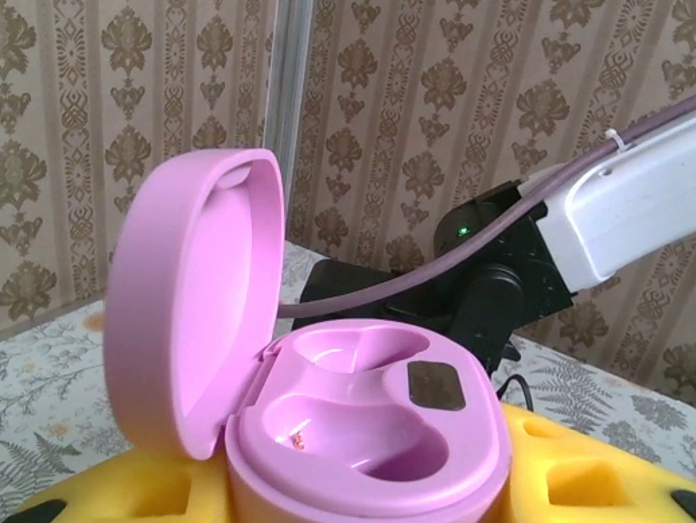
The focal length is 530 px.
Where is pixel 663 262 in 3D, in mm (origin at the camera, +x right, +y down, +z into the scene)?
(400, 1, 655)

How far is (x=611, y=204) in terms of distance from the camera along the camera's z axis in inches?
10.24

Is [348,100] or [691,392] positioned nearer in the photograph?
[691,392]

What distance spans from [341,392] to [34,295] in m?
0.64

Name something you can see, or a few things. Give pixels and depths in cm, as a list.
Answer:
- pink charging case (365, 433): 7.6 cm

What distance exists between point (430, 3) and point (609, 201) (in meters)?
0.55

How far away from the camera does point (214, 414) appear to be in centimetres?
7.3

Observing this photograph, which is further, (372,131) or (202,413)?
(372,131)

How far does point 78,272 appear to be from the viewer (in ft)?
2.14

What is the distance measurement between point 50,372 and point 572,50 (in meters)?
0.69

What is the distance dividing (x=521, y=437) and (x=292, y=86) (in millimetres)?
828

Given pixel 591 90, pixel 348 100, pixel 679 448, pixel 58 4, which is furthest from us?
pixel 348 100

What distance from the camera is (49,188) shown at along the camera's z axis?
578 mm

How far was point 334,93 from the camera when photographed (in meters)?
0.82

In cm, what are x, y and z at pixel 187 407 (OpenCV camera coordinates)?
(-2.1, 1.9, 6.8)

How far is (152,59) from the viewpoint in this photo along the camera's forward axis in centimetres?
63.1

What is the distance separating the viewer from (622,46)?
0.61m

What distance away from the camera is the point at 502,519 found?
0.06 metres
